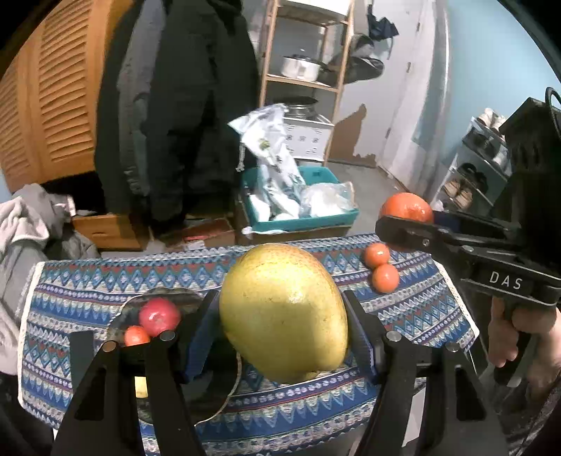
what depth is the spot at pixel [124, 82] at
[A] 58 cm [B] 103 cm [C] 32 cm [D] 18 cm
C
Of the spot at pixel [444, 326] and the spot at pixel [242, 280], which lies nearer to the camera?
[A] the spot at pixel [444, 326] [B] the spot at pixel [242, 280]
B
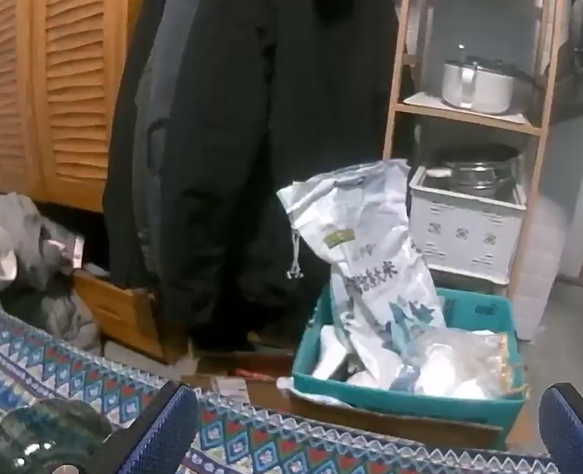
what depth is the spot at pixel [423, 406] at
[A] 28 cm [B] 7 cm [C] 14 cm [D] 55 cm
D
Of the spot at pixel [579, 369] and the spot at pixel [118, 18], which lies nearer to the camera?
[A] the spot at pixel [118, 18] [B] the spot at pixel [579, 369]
A
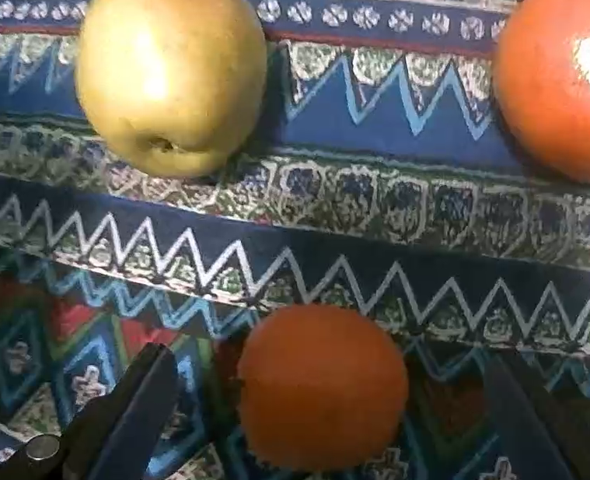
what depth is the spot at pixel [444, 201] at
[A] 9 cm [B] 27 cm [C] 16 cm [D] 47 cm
C
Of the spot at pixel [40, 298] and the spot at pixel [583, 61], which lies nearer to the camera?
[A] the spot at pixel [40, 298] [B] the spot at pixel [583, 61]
B
